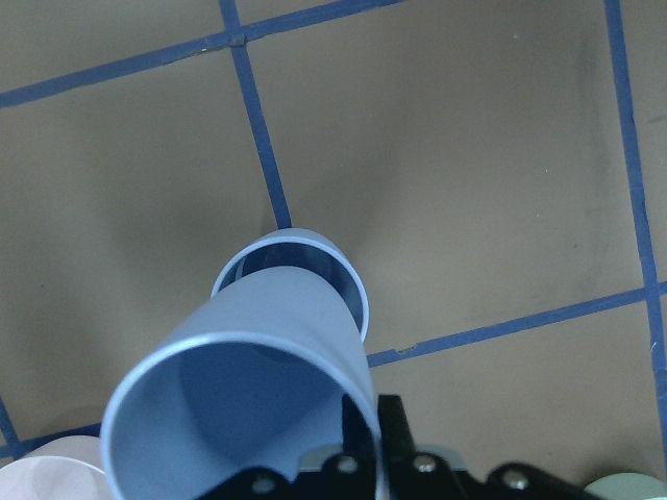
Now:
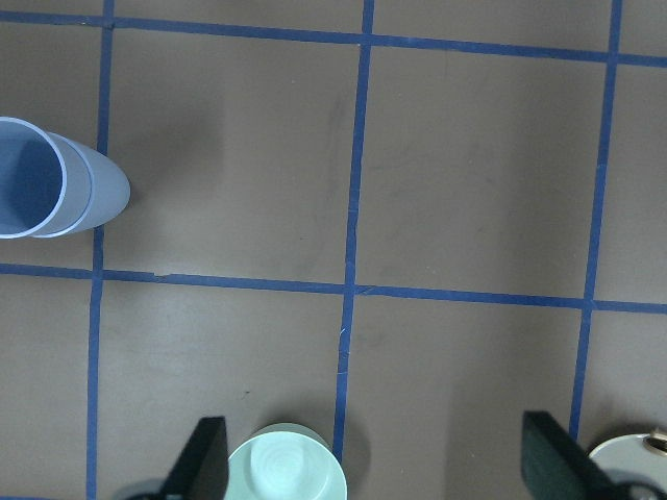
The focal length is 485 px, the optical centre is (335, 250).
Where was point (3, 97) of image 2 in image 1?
[128, 187]
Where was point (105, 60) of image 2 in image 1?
[249, 92]
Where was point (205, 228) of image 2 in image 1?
[446, 273]
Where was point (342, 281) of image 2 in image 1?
[640, 284]
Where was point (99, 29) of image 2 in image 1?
[227, 51]
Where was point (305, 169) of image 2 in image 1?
[560, 152]
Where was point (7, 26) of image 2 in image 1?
[99, 88]
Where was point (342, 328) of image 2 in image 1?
[652, 342]
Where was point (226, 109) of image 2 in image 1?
[433, 106]
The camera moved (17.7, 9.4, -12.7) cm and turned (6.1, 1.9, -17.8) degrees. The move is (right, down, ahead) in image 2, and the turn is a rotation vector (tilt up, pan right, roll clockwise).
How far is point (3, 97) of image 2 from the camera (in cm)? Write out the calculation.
Match in image 1: (128, 187)
Lens distortion: small
Corrected for the turn = (128, 187) rotated by (-6.1, -1.9, 17.8) degrees = (134, 175)
Parallax in x = 134 − 3 = 131 px
Pixels from centre = 134 − 335 = -201 px
Depth = (focal length × move right − pixels from centre × move ahead) / parallax = (485 × 17.7 − (-201) × (-12.7)) / 131 = (8584.5 − 2552.7) / 131 = 6031.8 / 131 = 46.0 cm
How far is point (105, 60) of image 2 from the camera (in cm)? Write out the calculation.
Match in image 1: (249, 92)
Lens distortion: small
Corrected for the turn = (249, 92) rotated by (-6.1, -1.9, 17.8) degrees = (279, 126)
Parallax in x = 279 − 105 = 174 px
Pixels from centre = 279 − 335 = -56 px
Depth = (focal length × move right − pixels from centre × move ahead) / parallax = (485 × 17.7 − (-56) × (-12.7)) / 174 = (8584.5 − 711.2) / 174 = 7873.3 / 174 = 45.2 cm
